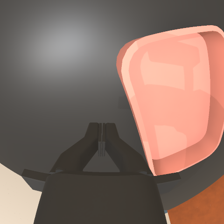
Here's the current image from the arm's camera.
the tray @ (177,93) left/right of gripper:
right
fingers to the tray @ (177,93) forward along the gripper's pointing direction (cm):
7.6
